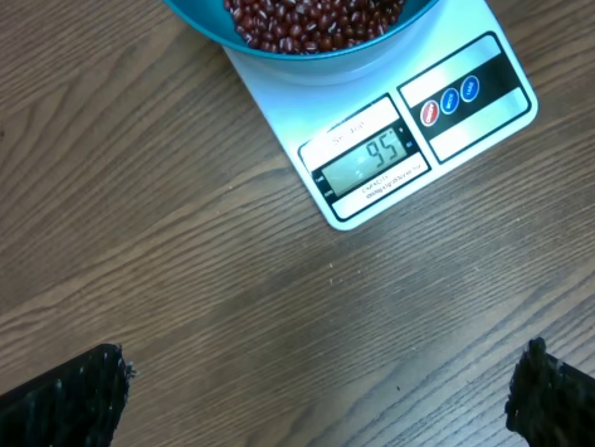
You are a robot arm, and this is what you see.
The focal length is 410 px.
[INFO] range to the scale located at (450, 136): 0.25m
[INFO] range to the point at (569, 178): 0.26m
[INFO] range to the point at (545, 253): 0.26m
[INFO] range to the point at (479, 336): 0.27m
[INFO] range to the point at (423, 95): 0.25m
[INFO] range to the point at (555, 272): 0.26m
